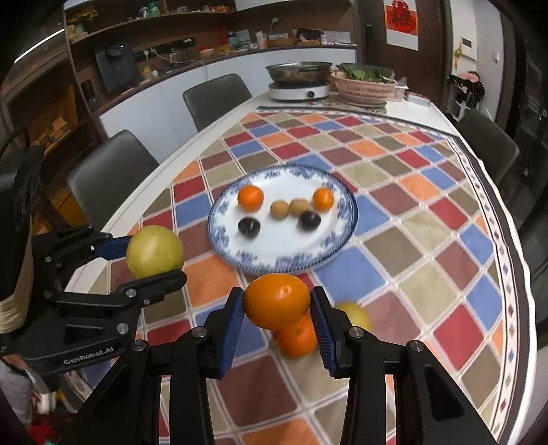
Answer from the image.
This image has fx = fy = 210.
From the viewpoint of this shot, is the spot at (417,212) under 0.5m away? Yes.
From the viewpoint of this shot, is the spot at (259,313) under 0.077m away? No.
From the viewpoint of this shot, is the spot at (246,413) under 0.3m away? Yes.
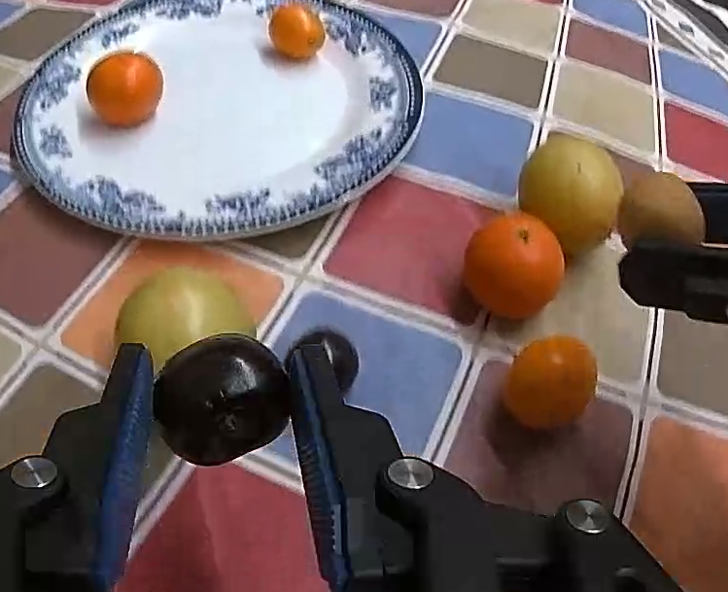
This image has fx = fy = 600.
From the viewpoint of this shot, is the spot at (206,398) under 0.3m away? Yes.
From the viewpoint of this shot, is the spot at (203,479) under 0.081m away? No.
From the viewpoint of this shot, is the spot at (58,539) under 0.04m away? No.
